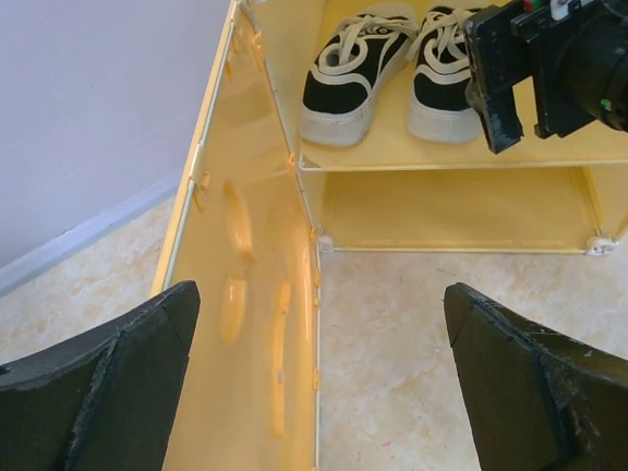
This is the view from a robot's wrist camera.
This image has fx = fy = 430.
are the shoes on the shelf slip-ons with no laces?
no, they have laces
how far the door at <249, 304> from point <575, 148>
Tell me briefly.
Just about 32.6 centimeters.
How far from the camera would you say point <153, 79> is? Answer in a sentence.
Its depth is about 58.7 centimeters.
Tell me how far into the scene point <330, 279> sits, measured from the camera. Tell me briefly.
54.5 centimeters, roughly.
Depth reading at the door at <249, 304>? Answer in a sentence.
The depth is 28.0 centimeters.
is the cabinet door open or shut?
it's open
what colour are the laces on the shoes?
white or off-white
